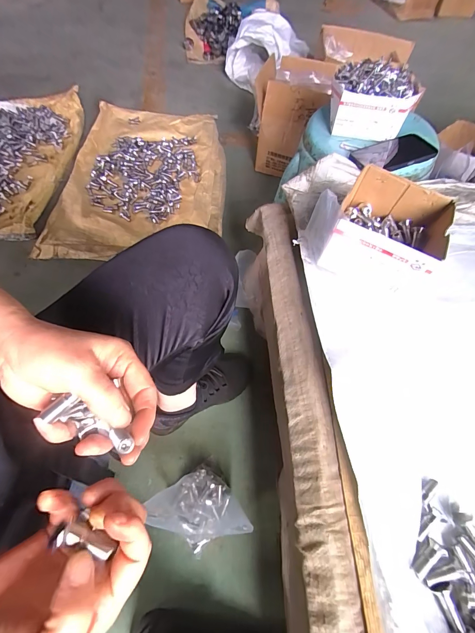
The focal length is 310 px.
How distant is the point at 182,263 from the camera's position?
12.95 inches

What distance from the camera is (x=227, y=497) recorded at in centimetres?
53.6

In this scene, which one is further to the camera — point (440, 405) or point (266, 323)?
point (266, 323)

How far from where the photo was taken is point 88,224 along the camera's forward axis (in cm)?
93.4

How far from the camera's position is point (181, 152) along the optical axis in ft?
3.754

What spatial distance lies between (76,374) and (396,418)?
33.6cm

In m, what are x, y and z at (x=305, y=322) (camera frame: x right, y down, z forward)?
(0.094, 0.008, 0.421)

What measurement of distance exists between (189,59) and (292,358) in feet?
6.155

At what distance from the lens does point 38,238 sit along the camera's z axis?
874 mm

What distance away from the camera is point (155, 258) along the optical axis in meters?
0.329

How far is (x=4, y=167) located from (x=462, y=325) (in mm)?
1401

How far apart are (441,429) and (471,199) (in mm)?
435

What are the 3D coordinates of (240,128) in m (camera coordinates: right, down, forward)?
(0.014, -0.785, 1.274)

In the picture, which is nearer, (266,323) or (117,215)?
(266,323)

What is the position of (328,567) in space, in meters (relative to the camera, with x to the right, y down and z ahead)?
(0.089, 0.246, 0.298)

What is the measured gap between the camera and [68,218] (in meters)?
0.939

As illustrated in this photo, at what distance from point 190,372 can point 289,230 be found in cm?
28.4

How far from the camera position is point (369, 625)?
10.68 inches

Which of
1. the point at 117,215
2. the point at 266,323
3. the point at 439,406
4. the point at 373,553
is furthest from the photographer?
the point at 117,215

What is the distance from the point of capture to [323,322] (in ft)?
1.314

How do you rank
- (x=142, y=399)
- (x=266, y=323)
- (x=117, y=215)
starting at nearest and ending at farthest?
(x=142, y=399), (x=266, y=323), (x=117, y=215)

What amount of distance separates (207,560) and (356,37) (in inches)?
60.46

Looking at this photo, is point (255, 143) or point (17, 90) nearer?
point (255, 143)
